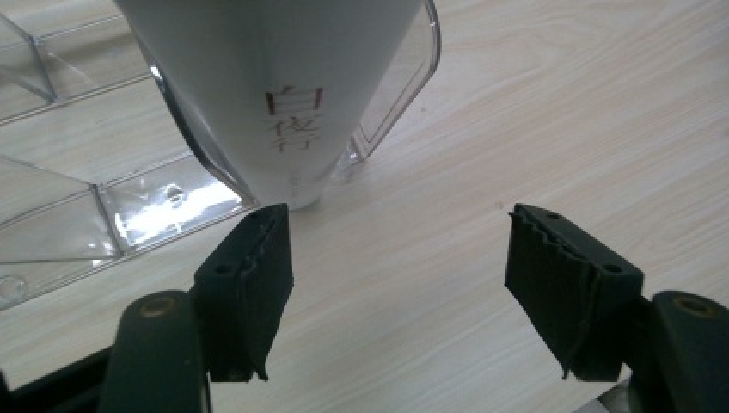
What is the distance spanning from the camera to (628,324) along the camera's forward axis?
0.225 feet

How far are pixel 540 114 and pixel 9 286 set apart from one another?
0.347m

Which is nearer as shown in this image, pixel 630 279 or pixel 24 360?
pixel 630 279

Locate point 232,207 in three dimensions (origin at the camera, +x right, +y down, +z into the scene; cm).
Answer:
(-8.0, 0.0, 22.8)

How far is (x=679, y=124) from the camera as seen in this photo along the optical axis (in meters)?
0.291

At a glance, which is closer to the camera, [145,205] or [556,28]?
[145,205]

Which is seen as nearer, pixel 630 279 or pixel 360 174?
pixel 630 279

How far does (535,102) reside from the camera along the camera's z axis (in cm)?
27.1

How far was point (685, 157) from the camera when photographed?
0.289 m

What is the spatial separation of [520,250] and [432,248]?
0.153 m

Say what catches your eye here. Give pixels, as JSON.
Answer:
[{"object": "clear rack", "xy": [162, 202]}, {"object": "white book", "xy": [284, 95]}]

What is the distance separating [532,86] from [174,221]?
0.849 ft

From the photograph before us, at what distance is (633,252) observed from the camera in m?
0.273

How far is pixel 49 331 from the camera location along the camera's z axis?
20.3cm

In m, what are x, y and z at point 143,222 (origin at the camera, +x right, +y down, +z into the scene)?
(-0.130, 0.009, 0.218)

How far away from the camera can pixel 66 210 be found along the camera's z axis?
211mm

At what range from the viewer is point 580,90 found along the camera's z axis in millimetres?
278

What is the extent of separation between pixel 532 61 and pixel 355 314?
221 millimetres
